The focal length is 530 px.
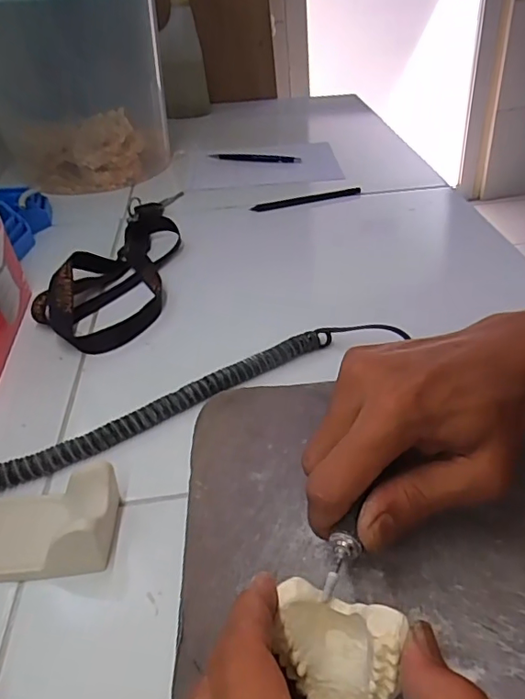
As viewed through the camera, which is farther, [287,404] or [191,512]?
[287,404]

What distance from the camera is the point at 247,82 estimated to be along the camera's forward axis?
106.1cm

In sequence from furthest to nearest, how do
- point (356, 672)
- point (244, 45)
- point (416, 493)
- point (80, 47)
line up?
1. point (244, 45)
2. point (80, 47)
3. point (416, 493)
4. point (356, 672)

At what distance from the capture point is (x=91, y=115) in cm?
70.7

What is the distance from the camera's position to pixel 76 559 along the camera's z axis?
277 millimetres

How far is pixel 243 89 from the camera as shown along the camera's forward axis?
107.6 cm

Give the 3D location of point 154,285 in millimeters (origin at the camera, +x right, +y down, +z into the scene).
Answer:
(-96, -58, 482)

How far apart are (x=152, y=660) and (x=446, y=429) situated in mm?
168

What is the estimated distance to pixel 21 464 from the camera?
1.083 feet

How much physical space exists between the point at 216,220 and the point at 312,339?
27.4 centimetres

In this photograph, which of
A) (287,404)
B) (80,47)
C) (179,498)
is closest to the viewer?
(179,498)

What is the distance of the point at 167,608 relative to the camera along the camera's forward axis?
0.262 metres

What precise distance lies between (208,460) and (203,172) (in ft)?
1.706

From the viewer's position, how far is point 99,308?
479mm

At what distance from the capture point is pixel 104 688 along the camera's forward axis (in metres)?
0.243

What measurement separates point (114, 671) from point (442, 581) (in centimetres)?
15.7

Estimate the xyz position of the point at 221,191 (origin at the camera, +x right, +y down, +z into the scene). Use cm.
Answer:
(-5.0, -20.1, 66.6)

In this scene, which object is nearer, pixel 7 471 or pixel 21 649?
pixel 21 649

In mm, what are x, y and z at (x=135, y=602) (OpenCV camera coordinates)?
(-61, 124, 269)

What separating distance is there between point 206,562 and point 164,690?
0.057m

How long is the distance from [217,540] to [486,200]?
234.2 cm

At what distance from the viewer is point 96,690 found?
0.242m
